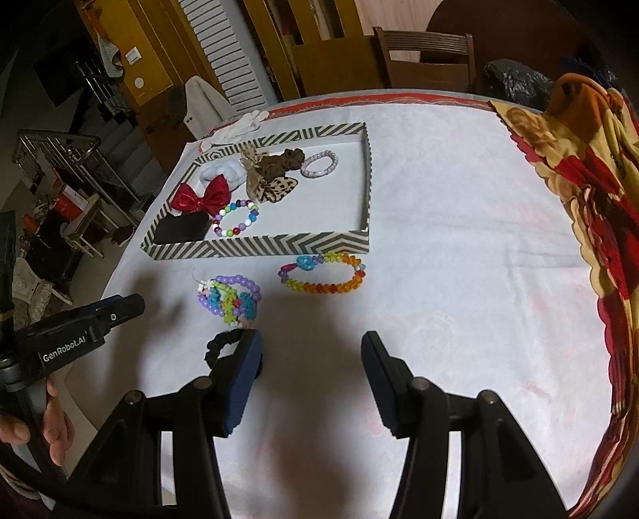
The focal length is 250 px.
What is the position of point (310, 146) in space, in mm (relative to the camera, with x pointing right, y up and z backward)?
(4, 209, -367)

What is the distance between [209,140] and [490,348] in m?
0.668

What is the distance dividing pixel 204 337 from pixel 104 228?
3.135m

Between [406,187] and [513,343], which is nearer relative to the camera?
[513,343]

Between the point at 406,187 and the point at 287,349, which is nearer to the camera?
the point at 287,349

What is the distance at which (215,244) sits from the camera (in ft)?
0.866

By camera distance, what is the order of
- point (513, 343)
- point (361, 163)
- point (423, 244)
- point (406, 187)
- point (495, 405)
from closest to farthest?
point (495, 405) → point (513, 343) → point (423, 244) → point (406, 187) → point (361, 163)

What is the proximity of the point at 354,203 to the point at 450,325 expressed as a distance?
6.79 inches

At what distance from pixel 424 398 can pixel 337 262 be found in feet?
0.611

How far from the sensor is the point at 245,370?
0.091 m

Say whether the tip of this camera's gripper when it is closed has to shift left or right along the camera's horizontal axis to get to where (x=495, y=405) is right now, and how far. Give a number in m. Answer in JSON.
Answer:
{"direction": "right", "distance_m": 0.063}

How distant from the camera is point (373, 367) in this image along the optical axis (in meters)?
0.094

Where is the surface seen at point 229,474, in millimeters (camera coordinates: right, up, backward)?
(-73, -185, -158)

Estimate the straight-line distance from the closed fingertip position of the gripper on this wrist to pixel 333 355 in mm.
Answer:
79

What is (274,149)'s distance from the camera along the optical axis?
382 mm

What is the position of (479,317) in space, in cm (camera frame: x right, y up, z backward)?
(15.2, -3.9, -17.7)

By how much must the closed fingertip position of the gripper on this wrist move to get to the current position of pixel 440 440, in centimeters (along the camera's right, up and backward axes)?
(3.5, -0.9, 8.1)

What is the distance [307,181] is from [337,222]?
9.4 centimetres

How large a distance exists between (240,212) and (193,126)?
3.001 ft

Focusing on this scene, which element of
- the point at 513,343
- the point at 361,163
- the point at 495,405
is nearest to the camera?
the point at 495,405

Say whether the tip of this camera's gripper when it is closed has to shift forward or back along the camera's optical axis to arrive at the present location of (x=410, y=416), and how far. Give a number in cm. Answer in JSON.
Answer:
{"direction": "back", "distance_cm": 6.5}

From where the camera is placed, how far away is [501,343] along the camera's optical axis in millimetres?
158

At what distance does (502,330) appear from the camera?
0.535 ft

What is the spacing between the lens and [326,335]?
20.9cm

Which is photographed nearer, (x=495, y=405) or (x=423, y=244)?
(x=495, y=405)

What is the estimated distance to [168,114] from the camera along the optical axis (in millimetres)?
820

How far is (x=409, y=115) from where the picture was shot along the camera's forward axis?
37.2cm
